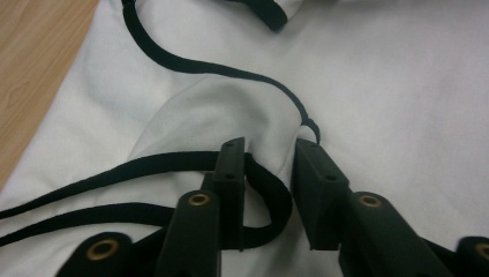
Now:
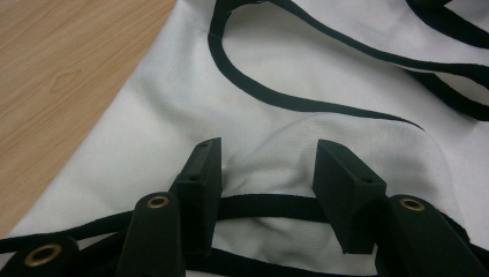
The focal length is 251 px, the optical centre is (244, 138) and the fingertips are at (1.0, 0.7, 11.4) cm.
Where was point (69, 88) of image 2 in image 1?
[23, 99]
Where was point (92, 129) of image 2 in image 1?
[40, 125]
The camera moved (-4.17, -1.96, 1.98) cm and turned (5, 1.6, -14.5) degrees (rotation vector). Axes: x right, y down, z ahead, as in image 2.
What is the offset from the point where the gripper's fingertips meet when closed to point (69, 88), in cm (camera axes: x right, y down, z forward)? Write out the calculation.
In image 1: (23, 99)
Lens distortion: small
With the camera's turn undone = (23, 99) rotated by (-5, -1.6, 14.5) degrees = (29, 65)
Disparity in x = 29 − 69 = -40 px
Pixels from centre = 29 − 244 = -215 px
Depth = (focal length × move right − pixels from centre × move ahead) / disparity = (251 × (-4.17) − (-215) × 1.98) / (-40) = (-1046.67 − (-425.7)) / (-40) = -620.97 / (-40) = 15.5 cm
Right of the camera ≈ -10.9 cm
Down from the camera ≈ -3.2 cm
Offset = (right, down, depth) − fingertips = (-10.9, -3.2, 15.5) − (1.0, 0.7, 11.4) = (-11.9, -3.9, 4.1) cm
Between the fingers? no
